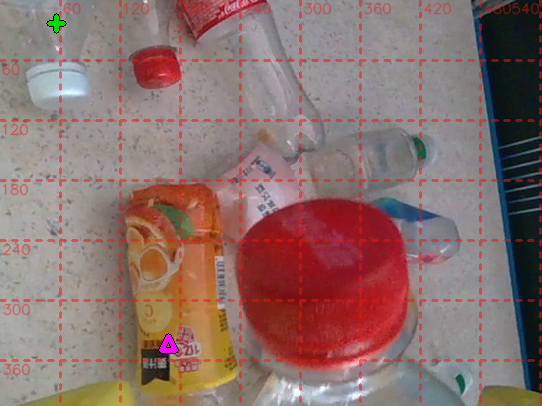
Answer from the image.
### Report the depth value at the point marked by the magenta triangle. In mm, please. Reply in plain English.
278 mm or so.

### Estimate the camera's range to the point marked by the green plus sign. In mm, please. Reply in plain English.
The depth is 283 mm.

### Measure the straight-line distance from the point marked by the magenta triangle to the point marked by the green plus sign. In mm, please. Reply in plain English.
Around 192 mm.

